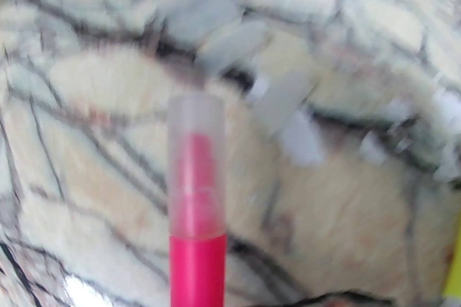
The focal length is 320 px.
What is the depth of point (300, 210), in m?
0.138
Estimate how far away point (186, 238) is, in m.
0.075
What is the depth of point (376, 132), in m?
0.137
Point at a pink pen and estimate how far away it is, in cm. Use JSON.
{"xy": [196, 123], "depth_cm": 7.3}
